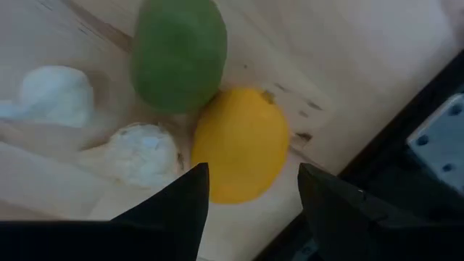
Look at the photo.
Input: Which way must you shift to be aligned with the green fruit at 178,53: left or right?
Output: left
Input: Where does the yellow fruit at 241,145 sit laterally compared with the fingertips (centimetres)?
Output: left 0.7
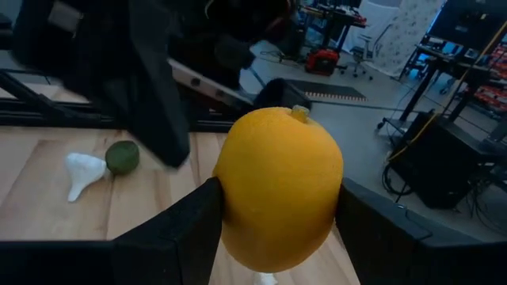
Input: Where does the round orange toy fruit at 278,186 sit laterally compared with the fingertips (centimetres)?
Output: left 0.3
